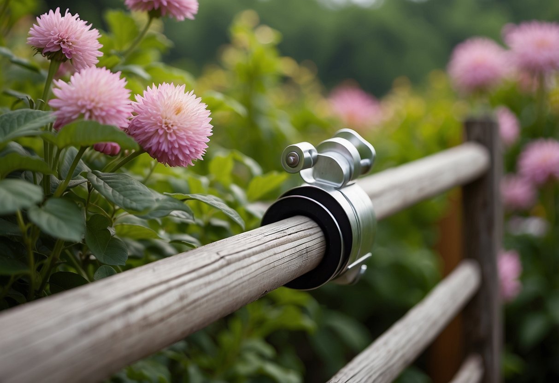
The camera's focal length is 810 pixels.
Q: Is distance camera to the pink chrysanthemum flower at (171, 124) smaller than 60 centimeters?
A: No
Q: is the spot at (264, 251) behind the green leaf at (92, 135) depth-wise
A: Yes
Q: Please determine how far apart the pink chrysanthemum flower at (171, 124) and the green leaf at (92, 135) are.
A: 8.7 centimeters
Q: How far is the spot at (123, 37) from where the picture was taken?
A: 116.5 centimeters
